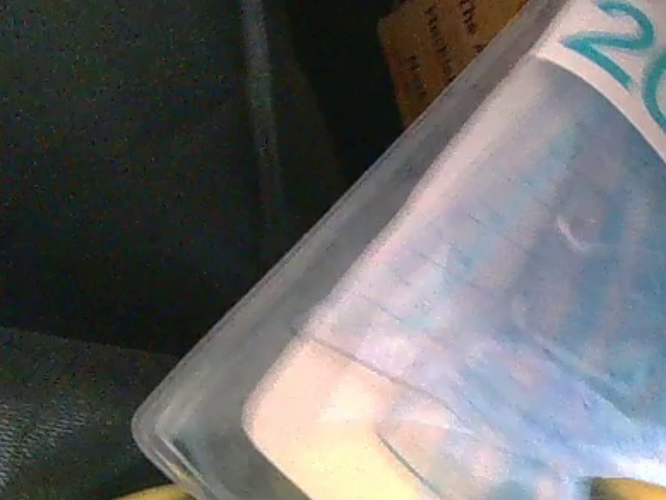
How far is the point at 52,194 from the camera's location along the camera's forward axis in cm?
12.1

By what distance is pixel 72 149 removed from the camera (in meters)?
0.125

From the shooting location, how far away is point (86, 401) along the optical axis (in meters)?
0.097

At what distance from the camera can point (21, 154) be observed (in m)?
0.121

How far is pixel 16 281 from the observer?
0.115 metres

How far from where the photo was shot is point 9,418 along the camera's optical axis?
0.308 feet

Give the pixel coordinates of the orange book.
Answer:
(497, 12)

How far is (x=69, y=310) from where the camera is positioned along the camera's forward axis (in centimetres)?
11.7

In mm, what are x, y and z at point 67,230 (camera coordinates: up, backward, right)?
(3, -120, -46)

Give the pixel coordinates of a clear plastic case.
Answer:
(557, 314)

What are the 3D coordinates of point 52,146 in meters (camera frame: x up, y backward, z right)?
(0.018, -0.124, -0.050)

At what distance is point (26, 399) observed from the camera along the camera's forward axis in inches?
3.74
